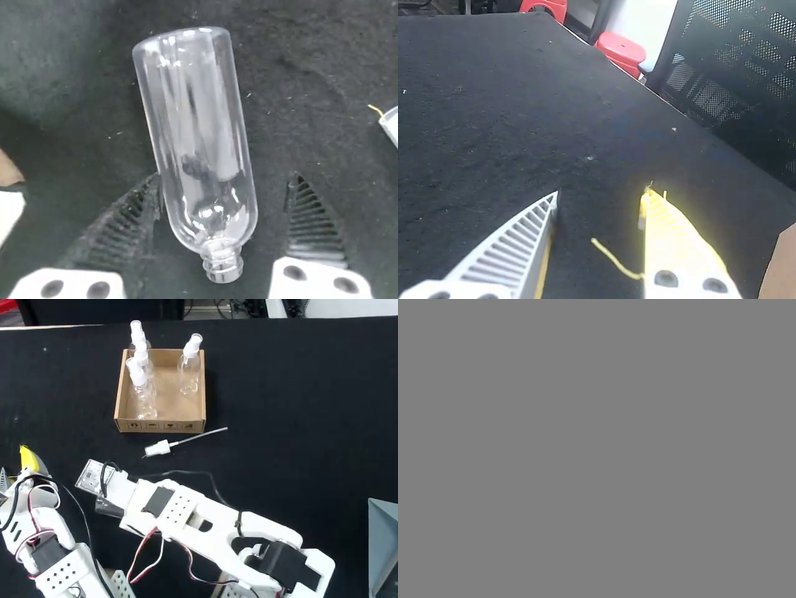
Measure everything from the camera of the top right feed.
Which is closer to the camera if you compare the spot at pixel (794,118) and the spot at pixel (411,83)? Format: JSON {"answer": "spot at pixel (411,83)"}
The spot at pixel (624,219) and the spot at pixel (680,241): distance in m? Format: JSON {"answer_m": 0.164}
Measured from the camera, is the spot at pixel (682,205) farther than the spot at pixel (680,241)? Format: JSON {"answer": true}
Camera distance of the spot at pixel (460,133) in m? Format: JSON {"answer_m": 0.255}
